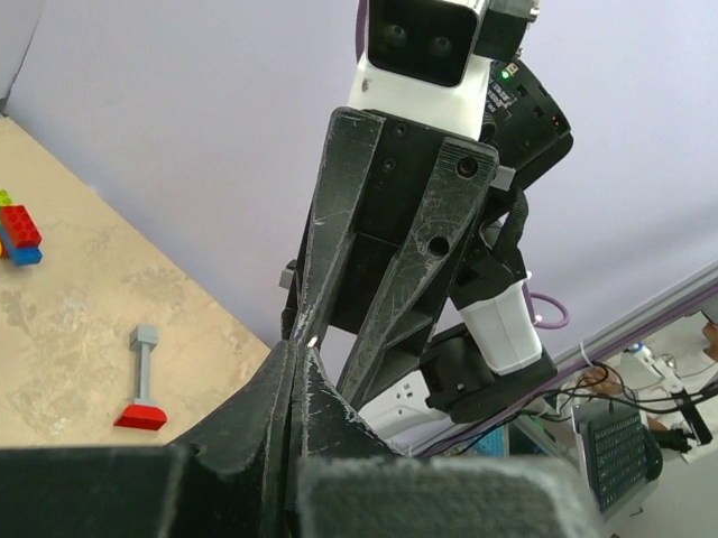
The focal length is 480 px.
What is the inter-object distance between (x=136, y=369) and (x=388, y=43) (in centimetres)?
65.9

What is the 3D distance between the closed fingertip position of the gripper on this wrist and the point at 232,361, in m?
0.743

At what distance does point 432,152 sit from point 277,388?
13.0cm

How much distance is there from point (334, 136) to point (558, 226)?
2.057 ft

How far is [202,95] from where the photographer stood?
786mm

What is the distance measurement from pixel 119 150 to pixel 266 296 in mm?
385

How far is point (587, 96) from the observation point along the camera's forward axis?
26.17 inches

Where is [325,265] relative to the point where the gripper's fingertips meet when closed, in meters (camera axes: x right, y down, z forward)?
(0.006, -0.027, 0.035)

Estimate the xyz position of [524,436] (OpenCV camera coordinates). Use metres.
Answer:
(0.481, 0.492, 1.443)

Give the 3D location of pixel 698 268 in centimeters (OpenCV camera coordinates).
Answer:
(48.4, -0.1, 72.4)

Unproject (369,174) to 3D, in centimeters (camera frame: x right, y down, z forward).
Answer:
(0.4, -3.9, 20.0)

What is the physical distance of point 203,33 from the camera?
2.438 ft

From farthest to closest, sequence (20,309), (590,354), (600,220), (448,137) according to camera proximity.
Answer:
(590,354) > (600,220) > (20,309) > (448,137)

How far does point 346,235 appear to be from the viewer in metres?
0.190

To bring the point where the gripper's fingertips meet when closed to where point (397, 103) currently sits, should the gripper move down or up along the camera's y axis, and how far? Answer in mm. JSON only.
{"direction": "up", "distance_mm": 97}

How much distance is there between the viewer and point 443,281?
20.8 cm

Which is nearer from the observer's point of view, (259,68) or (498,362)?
(498,362)

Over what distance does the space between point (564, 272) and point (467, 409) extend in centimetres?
34.6

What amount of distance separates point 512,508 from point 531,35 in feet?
2.394

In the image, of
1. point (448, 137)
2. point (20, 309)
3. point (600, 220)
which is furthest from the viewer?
point (600, 220)

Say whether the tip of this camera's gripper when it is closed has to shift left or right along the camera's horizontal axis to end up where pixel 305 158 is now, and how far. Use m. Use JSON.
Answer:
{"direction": "left", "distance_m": 0.070}

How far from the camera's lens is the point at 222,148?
0.817 metres

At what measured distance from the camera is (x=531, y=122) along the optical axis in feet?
0.862

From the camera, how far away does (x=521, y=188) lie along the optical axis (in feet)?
1.012

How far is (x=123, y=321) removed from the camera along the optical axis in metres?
0.738

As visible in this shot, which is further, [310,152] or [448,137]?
[310,152]
